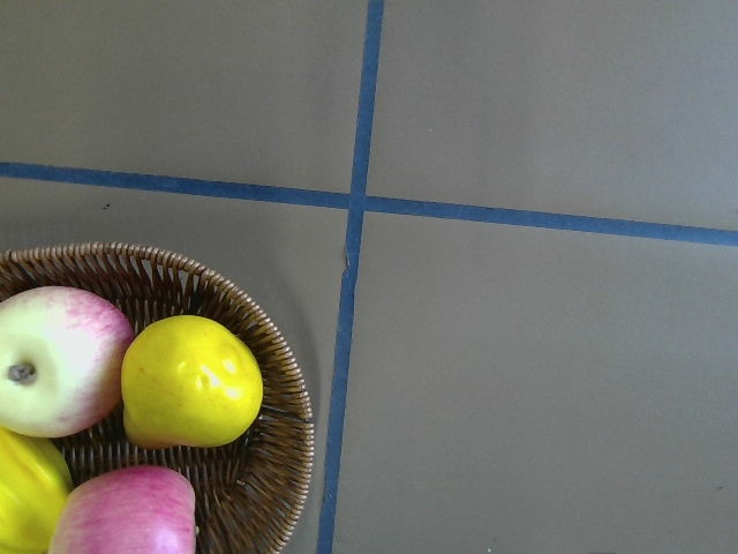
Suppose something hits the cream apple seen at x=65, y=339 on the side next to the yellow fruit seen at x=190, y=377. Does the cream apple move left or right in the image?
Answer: left
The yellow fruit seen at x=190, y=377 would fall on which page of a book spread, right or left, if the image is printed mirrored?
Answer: right
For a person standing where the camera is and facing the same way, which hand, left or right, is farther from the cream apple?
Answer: right
